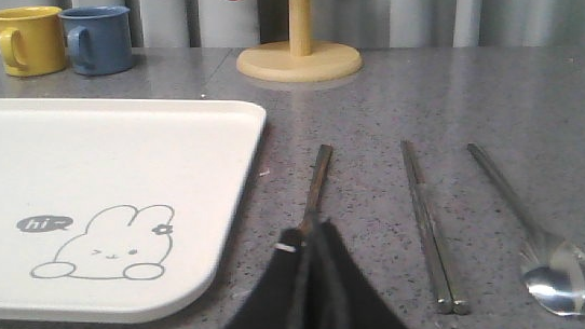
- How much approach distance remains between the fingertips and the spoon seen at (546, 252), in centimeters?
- about 14.1 centimeters
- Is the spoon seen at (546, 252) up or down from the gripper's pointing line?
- down
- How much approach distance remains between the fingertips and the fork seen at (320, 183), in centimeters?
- about 20.9 centimeters
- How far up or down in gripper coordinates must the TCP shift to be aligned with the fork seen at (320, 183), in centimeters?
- 8.7 centimeters down
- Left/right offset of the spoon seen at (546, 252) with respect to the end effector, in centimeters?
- 12.4 centimeters right
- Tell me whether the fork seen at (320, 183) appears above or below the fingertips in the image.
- above
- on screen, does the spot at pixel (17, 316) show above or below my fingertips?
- below
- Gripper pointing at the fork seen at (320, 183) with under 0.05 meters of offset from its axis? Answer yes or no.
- no
